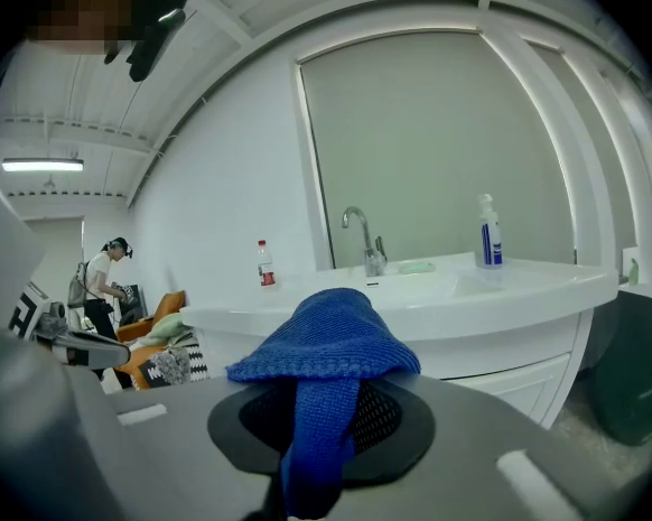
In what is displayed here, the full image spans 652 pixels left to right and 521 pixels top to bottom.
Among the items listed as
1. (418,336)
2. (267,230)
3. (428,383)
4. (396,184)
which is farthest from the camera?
(267,230)

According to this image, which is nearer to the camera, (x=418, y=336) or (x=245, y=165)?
(x=418, y=336)

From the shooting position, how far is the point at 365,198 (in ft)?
2.82

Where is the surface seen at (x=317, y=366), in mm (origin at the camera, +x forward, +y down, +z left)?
(65, 46, 4)

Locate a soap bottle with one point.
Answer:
(489,234)

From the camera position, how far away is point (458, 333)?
164 millimetres

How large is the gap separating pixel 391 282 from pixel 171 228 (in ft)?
6.74

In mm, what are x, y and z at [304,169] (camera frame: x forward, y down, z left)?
(820, -470, 111)

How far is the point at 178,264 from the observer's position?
1.36 m

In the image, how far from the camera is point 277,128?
872mm

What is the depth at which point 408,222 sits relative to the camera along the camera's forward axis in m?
0.79

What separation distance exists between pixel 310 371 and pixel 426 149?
41.04 inches

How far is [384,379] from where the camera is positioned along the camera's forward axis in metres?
0.07

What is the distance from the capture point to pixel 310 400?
6.3 centimetres

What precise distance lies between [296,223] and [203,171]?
1085 millimetres

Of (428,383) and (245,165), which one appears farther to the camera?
(245,165)

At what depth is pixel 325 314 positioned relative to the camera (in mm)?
93

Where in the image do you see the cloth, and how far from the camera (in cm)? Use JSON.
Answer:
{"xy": [326, 342], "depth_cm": 7.8}

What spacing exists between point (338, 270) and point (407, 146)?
29.24 inches
